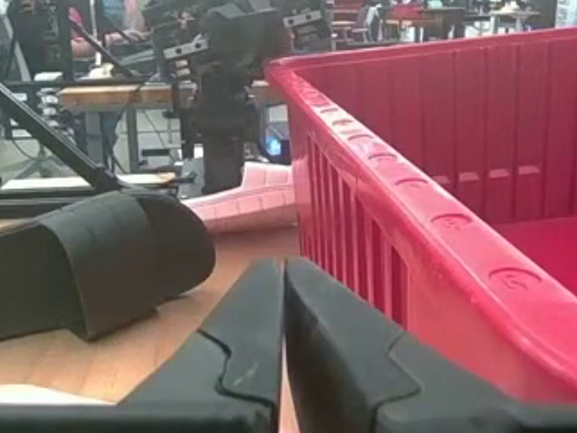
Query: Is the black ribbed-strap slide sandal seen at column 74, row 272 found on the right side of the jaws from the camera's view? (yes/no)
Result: No.
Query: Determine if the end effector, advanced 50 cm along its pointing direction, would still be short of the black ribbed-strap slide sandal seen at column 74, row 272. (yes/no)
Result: No.
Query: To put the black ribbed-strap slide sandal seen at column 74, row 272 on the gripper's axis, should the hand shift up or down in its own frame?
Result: Down.
